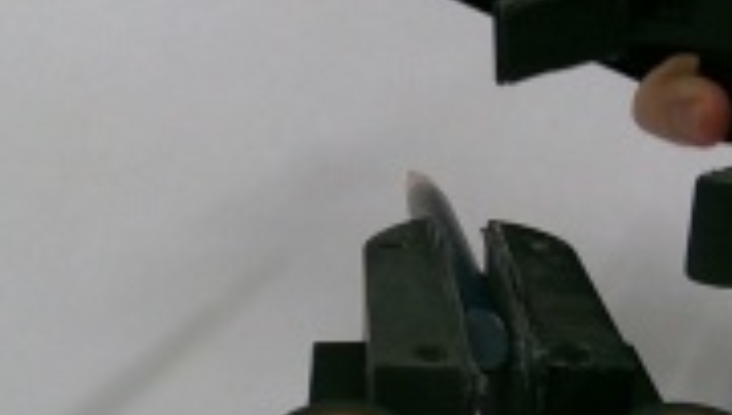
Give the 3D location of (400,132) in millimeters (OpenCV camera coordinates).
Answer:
(15, -32, 392)

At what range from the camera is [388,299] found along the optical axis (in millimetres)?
91

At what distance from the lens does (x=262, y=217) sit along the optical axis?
1.045 ft

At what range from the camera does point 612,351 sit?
8.0 centimetres

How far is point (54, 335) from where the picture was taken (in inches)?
9.84

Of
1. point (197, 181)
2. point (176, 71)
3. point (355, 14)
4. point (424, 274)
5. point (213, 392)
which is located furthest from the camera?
point (355, 14)

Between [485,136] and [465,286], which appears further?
[485,136]

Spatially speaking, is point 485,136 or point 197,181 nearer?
point 197,181

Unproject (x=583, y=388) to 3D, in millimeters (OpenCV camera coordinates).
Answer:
(19, 16, 77)

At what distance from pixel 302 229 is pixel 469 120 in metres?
0.130

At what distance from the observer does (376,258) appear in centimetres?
10.1

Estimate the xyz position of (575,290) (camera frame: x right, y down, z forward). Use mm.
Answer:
(22, 9, 92)

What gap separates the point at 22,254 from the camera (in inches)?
10.74

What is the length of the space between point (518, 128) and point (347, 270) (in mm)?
152

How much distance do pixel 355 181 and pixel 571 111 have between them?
149 mm

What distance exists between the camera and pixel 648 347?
0.314m

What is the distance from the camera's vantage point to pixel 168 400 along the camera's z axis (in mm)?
241

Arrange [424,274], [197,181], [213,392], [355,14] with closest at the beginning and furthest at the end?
[424,274]
[213,392]
[197,181]
[355,14]

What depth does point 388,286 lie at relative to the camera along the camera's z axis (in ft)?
0.308

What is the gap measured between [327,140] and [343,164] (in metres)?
0.018

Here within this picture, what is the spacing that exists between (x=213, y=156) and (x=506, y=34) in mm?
141

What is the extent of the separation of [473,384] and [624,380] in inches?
0.53
